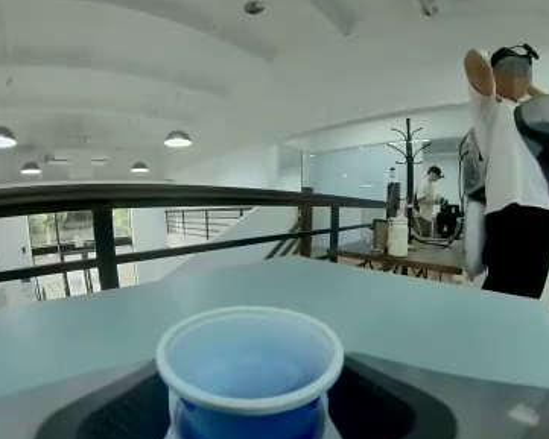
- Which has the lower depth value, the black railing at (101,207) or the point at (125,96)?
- The black railing at (101,207)
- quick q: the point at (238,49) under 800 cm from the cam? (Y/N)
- Y
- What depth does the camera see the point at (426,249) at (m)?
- 1.091 m
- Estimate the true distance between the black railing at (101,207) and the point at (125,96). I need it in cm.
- 449.0 cm
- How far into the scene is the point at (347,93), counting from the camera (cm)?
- 308.5 cm
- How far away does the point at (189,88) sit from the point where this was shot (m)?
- 3.897 m
